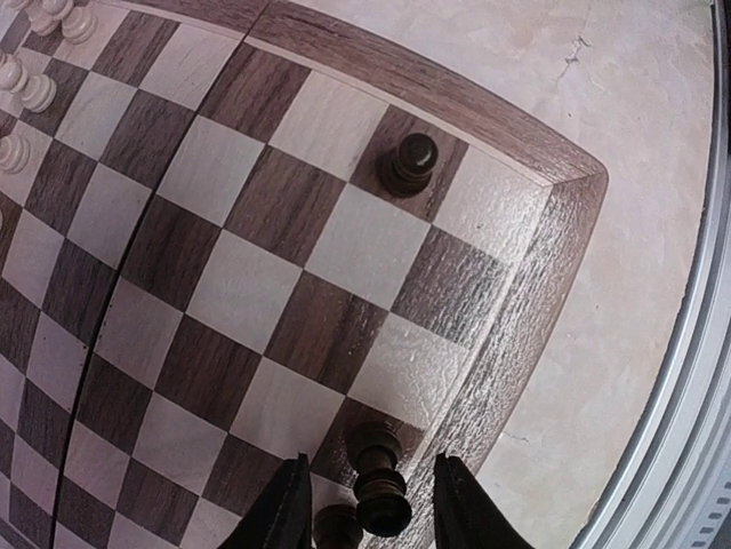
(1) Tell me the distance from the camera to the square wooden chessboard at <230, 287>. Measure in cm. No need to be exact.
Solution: 12 cm
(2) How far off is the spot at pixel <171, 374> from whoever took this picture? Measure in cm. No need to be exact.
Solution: 12 cm
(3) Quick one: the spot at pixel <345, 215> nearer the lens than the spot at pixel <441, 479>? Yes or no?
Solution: No
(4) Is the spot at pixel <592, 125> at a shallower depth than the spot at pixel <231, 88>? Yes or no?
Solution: No
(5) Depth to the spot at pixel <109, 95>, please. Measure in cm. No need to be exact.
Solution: 12 cm
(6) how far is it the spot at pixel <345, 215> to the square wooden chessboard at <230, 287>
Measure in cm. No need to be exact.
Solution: 4 cm
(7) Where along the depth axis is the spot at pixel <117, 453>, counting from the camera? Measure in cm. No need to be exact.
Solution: 12 cm
